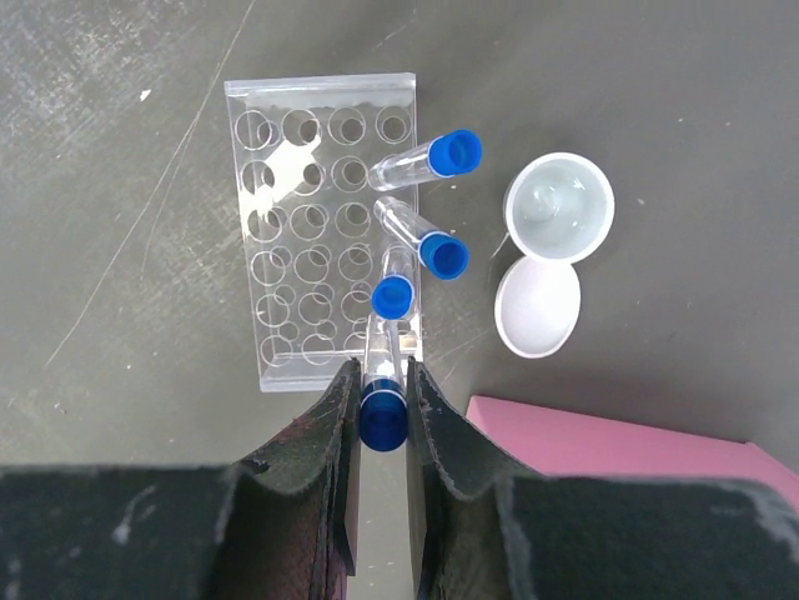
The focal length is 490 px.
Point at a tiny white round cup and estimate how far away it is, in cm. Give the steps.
Position in the image: (562, 225)
Edges: (559, 153), (559, 261)
Size in pixels = 261 - 153 = 108 px
Real size ≈ 4.4 cm
Distance from the camera = focal length × real size / size in pixels = 490 × 4.4 / 108 = 20.0 cm
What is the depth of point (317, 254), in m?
0.21
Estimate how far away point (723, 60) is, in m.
0.22
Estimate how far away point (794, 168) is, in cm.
23.4
